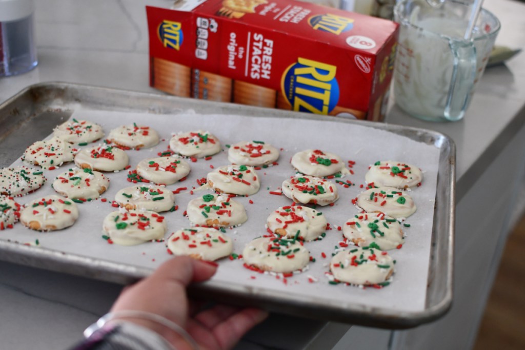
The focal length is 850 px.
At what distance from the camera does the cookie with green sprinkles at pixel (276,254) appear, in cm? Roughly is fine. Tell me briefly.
Maybe 67 cm.
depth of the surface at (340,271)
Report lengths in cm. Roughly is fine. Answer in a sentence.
The surface at (340,271) sits about 66 cm away.
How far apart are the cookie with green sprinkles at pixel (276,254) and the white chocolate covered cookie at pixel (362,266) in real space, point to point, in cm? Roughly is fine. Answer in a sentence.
I get 7 cm.
